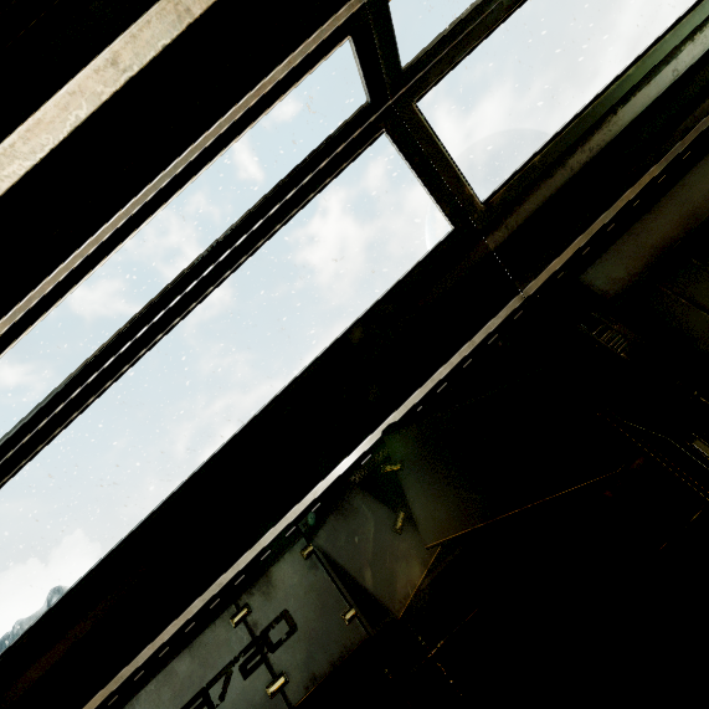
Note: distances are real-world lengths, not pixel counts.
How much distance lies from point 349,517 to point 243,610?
77 centimetres

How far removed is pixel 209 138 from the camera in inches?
58.1

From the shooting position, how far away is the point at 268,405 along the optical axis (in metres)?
2.05

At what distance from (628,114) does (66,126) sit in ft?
8.52

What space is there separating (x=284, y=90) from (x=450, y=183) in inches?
35.3

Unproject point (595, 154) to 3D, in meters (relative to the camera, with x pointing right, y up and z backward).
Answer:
(1.31, 1.09, -2.14)

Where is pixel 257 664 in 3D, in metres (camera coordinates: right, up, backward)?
(-0.49, -1.60, -2.04)

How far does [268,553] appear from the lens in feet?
7.28

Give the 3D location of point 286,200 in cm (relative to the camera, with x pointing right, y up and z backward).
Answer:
(-31, 71, -186)

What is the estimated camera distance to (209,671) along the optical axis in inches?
82.8

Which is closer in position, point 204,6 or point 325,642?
point 204,6

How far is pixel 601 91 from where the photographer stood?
2072 mm

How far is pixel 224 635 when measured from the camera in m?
2.14

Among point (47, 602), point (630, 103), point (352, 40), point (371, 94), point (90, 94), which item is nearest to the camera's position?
point (90, 94)

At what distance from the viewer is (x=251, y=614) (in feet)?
7.01

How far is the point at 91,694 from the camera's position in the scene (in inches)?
85.6

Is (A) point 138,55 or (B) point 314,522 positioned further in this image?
(B) point 314,522

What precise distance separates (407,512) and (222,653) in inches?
49.1

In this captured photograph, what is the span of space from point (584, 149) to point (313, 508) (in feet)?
8.06

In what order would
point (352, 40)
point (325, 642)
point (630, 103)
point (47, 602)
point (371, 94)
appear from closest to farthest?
1. point (352, 40)
2. point (371, 94)
3. point (325, 642)
4. point (630, 103)
5. point (47, 602)

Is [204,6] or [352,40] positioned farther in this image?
[352,40]

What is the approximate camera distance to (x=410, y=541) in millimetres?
2000

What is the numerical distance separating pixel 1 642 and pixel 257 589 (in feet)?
206
